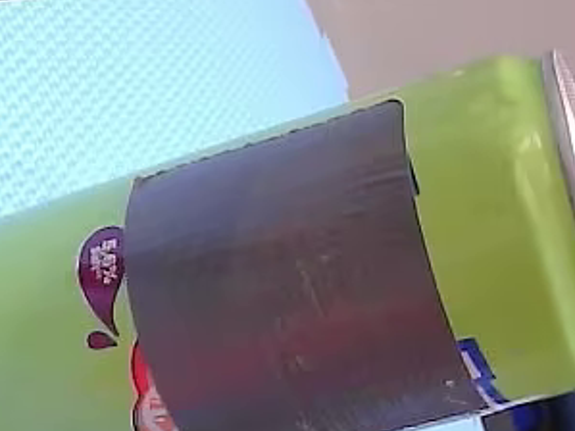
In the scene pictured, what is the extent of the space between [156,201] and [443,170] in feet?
0.162

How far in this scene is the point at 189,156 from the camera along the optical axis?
22.3 cm

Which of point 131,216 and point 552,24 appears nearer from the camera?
point 131,216

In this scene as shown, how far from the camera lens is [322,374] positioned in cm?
19.9

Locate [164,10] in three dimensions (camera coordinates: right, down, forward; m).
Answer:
(-0.042, -0.073, 0.455)

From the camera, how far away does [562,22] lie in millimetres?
2242

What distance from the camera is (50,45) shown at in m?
0.363

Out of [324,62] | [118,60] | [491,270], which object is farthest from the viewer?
[324,62]

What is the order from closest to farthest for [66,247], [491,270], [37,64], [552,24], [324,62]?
[491,270], [66,247], [37,64], [324,62], [552,24]

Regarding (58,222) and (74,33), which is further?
(74,33)

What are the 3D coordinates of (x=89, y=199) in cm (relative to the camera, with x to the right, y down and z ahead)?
(-3.4, -0.3, 22.3)

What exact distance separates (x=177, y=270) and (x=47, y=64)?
16.8 centimetres

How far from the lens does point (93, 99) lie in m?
0.377

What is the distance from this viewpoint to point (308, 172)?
0.201 m

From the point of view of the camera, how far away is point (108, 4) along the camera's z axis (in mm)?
409

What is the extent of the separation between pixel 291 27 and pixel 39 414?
40.4cm

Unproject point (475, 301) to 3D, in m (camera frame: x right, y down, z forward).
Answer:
(0.028, 0.012, 0.190)

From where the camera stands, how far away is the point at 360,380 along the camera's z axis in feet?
0.653

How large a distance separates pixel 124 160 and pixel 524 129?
210mm

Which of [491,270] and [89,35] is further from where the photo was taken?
[89,35]

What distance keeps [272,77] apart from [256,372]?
1.157 ft

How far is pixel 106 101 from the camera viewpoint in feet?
1.266
